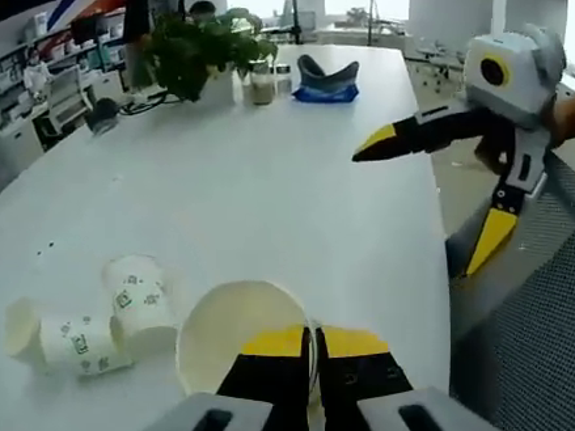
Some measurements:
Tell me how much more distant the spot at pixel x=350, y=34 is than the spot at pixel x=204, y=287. ~2.415 metres
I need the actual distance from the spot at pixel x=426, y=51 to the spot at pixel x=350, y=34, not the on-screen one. ~1.900 metres
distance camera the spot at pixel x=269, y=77 ~0.694 metres
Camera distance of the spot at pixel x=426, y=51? ~3.606 metres
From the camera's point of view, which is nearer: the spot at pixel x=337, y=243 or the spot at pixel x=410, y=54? the spot at pixel x=337, y=243
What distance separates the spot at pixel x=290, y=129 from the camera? ~0.583 metres
